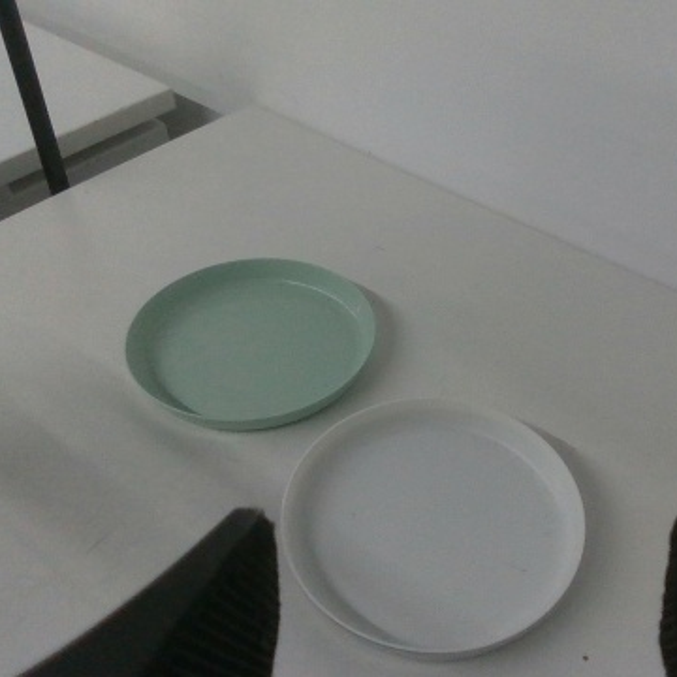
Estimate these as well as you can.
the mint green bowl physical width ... 18.5 cm
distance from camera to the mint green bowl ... 66.4 cm
